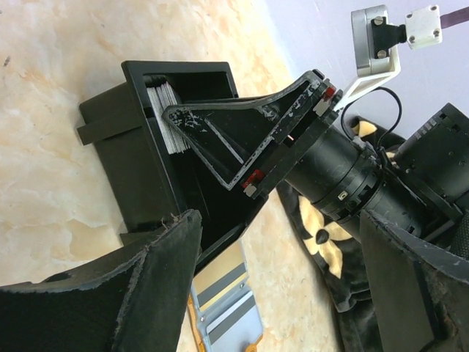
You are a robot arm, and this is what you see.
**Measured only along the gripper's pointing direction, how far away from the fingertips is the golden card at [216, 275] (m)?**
roughly 0.056 m

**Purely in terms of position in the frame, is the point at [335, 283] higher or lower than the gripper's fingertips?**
lower

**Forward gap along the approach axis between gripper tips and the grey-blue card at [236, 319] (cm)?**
roughly 2.6 cm

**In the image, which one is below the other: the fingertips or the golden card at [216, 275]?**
the golden card at [216, 275]

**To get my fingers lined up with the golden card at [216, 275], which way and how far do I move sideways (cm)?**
left 6.8 cm

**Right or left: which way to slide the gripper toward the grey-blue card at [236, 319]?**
left

